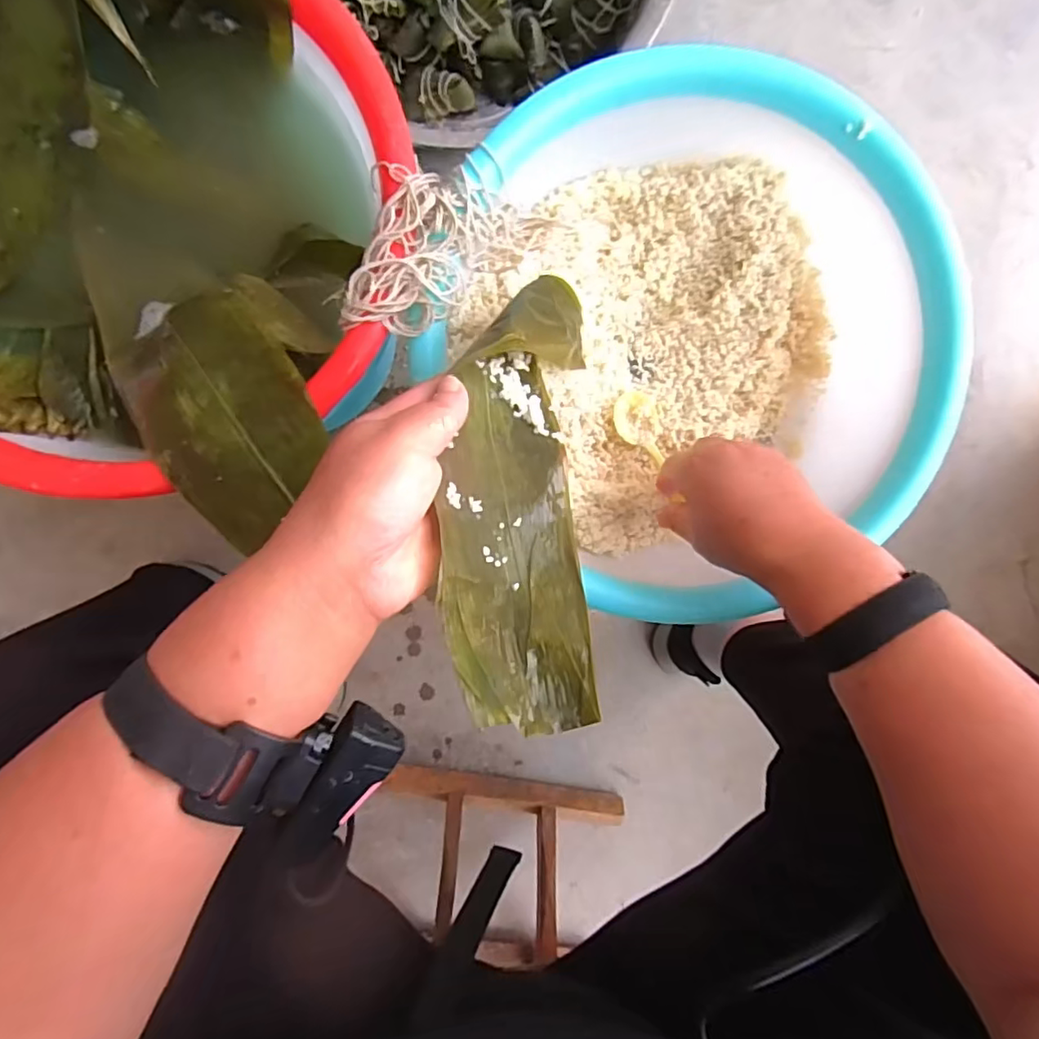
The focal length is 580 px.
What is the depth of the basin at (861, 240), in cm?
43.4
